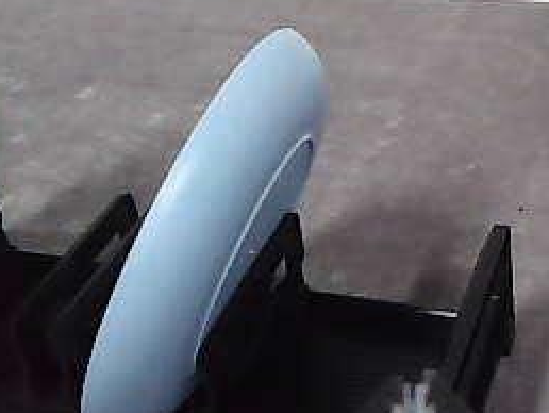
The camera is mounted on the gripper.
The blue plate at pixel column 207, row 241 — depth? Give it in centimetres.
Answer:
36 cm
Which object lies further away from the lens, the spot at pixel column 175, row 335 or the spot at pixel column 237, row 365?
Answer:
The spot at pixel column 237, row 365
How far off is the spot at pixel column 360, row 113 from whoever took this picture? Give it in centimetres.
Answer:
69 cm
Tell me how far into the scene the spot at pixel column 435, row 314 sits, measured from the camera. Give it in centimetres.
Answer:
49 cm
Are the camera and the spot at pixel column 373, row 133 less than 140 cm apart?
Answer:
Yes
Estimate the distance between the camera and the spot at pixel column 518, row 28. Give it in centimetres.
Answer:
76 cm
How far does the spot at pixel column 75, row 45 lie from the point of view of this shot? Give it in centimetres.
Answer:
85 cm
